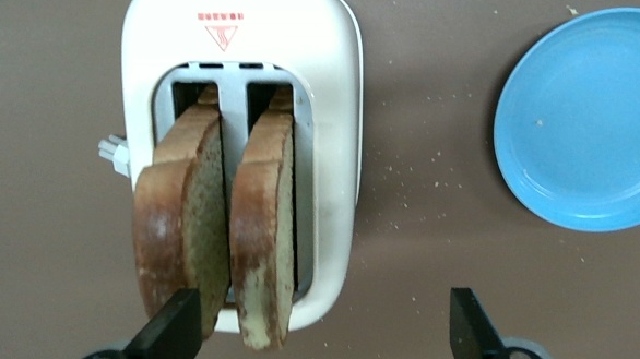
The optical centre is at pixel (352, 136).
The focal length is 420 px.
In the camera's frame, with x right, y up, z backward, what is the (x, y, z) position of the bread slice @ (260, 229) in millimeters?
(-37, -37, -169)

